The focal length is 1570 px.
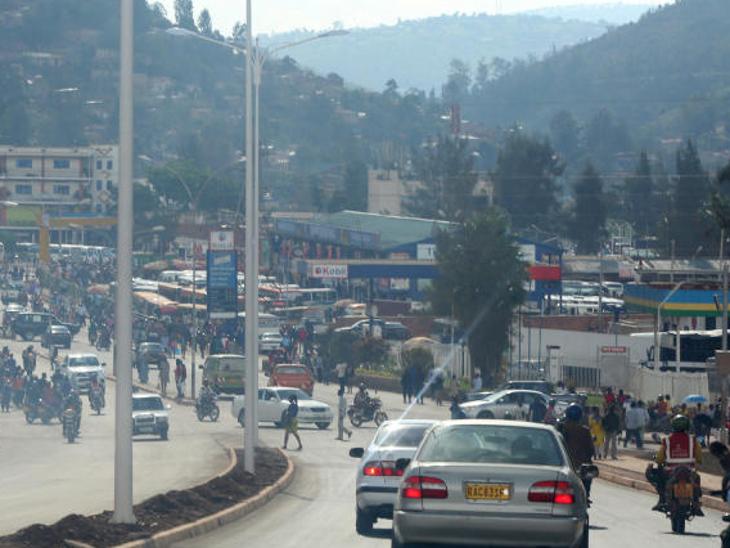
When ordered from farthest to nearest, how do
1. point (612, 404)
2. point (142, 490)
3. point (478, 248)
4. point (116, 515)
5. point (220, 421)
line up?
point (478, 248)
point (220, 421)
point (612, 404)
point (142, 490)
point (116, 515)

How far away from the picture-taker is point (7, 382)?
61.7 meters

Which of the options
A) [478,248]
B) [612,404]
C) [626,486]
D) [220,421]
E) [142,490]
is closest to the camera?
[142,490]

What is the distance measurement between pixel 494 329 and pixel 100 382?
20920 millimetres

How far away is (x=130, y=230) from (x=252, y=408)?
45.2 feet

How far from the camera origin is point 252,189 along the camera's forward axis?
3288cm

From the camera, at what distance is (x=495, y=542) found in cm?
1314

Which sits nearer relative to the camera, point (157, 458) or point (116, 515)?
point (116, 515)

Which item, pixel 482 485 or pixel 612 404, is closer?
pixel 482 485

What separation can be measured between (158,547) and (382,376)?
57282 millimetres

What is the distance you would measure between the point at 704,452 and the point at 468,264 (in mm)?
35753

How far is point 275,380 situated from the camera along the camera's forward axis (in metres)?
61.4

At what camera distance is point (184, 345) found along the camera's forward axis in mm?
79494

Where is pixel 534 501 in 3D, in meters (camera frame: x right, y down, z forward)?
(1.40, 1.89, 13.16)

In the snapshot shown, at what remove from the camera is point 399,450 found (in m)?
19.8

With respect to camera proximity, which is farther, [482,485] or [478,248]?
[478,248]

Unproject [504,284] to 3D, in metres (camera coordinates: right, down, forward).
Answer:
(6.57, 0.51, 74.42)

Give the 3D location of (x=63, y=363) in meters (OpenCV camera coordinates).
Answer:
(-13.13, 3.90, 67.95)

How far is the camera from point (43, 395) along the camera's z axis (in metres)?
55.7

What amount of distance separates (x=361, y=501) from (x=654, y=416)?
33659mm

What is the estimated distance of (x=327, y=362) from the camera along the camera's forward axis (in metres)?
76.1

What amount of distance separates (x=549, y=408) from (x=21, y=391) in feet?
79.7

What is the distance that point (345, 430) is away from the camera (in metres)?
50.3
